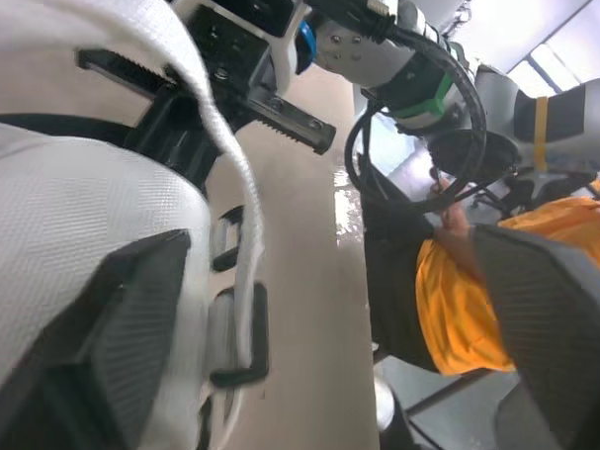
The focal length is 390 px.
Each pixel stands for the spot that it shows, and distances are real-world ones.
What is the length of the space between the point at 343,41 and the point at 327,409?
19.2 cm

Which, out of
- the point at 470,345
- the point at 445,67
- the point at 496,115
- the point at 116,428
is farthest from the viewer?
the point at 470,345

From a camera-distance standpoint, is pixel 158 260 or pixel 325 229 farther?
pixel 325 229

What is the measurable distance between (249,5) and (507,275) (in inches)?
5.46

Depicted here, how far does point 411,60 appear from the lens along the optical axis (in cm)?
22.8

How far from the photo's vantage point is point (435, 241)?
0.94 meters

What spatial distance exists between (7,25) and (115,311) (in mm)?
102

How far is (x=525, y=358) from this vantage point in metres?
0.08

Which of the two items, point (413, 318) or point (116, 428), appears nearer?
point (116, 428)

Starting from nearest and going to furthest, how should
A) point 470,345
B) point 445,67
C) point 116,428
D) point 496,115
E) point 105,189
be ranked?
point 116,428, point 105,189, point 445,67, point 496,115, point 470,345

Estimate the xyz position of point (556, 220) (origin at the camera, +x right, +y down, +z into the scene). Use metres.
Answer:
(0.605, -0.012, 0.914)

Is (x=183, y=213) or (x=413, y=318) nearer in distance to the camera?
(x=183, y=213)

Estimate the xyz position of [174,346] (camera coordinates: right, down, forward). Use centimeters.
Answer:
(-3.0, 2.9, 9.3)

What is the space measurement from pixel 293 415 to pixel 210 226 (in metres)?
0.10

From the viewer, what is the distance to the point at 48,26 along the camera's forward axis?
105 mm

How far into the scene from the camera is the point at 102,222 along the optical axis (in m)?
0.10

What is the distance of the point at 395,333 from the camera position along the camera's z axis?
2.891 ft

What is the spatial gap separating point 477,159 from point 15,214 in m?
0.20

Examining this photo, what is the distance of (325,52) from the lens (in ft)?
0.73

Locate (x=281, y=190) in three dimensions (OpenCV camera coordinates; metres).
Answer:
(-0.014, -0.025, 0.282)

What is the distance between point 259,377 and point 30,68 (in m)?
0.20

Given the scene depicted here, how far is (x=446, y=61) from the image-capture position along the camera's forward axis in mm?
158

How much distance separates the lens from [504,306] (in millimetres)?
87
